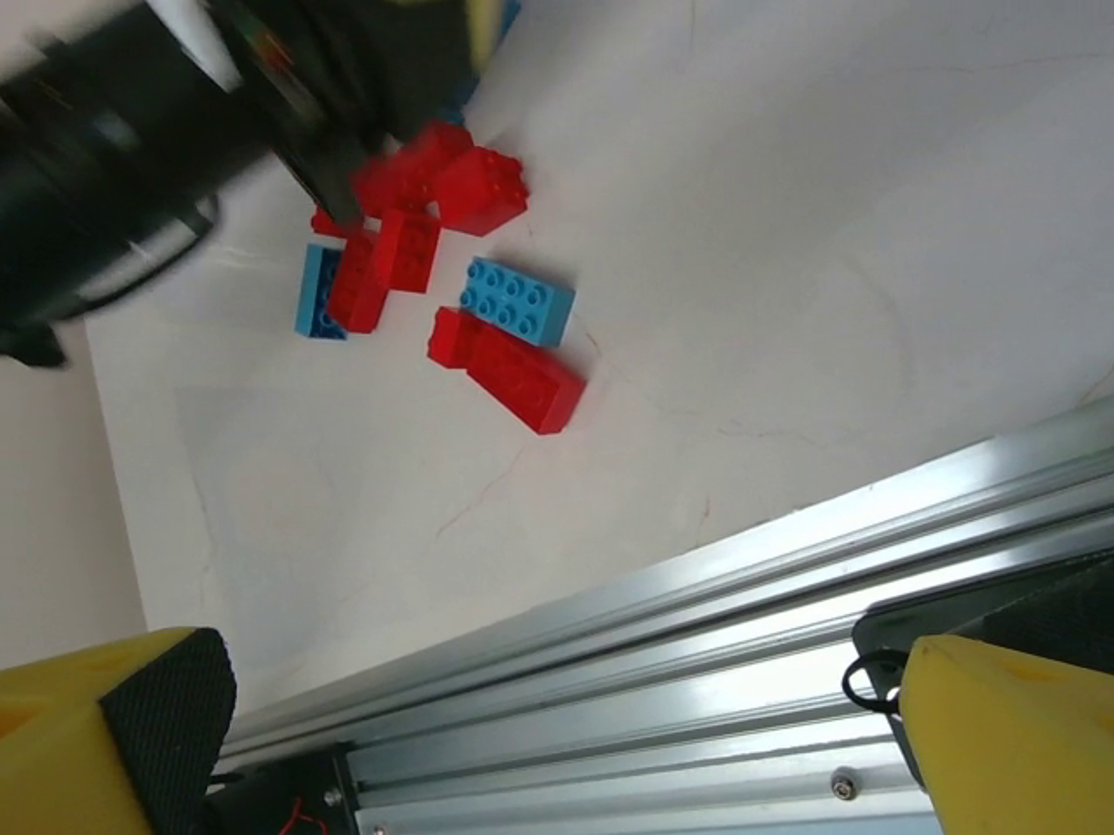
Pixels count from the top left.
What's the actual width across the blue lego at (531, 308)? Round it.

about 0.03 m

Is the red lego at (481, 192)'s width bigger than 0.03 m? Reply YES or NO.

YES

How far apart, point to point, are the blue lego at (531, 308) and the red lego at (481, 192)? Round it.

about 0.07 m

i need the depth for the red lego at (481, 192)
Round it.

about 0.36 m

